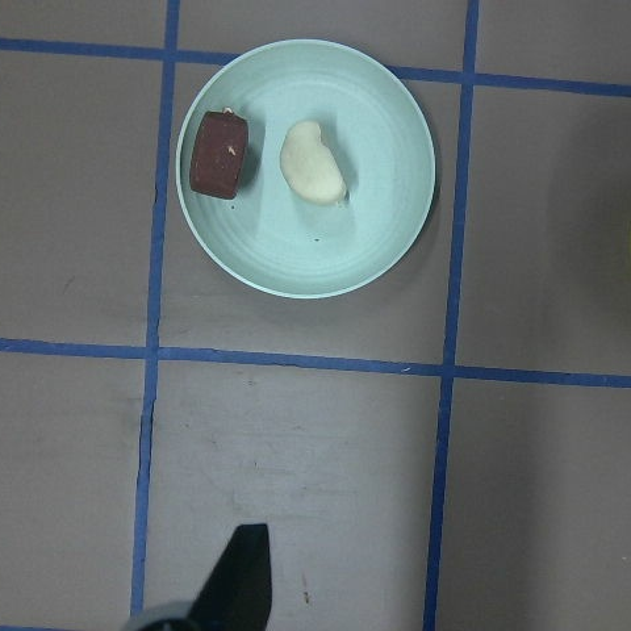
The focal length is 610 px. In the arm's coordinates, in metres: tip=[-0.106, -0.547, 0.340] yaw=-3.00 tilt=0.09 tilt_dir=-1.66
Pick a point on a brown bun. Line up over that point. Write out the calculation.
Brown bun: at (221, 154)
Going straight down, the gripper lands at: (411, 381)
Gap right in the picture ≈ -0.140 m
Gap up in the picture ≈ 0.175 m
Picture right, in the arm's axes = (cos(yaw), sin(yaw)) = (cos(-3.00), sin(-3.00)) = (-0.990, -0.141)
Picture up, in the arm's axes = (-sin(yaw), cos(yaw)) = (0.141, -0.990)
Move = gap right * picture right + gap up * picture up = -0.140 * (-0.990, -0.141) + 0.175 * (0.141, -0.990) = (0.163, -0.154) m
Target = tip + move = (-0.106, -0.547) + (0.163, -0.154) = (0.057, -0.701) m
Length of the move = sqrt(0.163^2 + (-0.154)^2) = 0.224 m
Lined up already (within 0.02 m)? 0.224 >= 0.02, so no
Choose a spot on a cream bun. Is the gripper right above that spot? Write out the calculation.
Cream bun: at (313, 163)
Going straight down, the gripper lands at: (411, 381)
Gap right in the picture ≈ -0.072 m
Gap up in the picture ≈ 0.169 m
Picture right, in the arm's axes = (cos(yaw), sin(yaw)) = (cos(-3.00), sin(-3.00)) = (-0.990, -0.141)
Picture up, in the arm's axes = (-sin(yaw), cos(yaw)) = (0.141, -0.990)
Move = gap right * picture right + gap up * picture up = -0.072 * (-0.990, -0.141) + 0.169 * (0.141, -0.990) = (0.095, -0.157) m
Target = tip + move = (-0.106, -0.547) + (0.095, -0.157) = (-0.011, -0.704) m
Length of the move = sqrt(0.095^2 + (-0.157)^2) = 0.184 m
Lined up (within 0.02 m)? 0.184 >= 0.02, so no
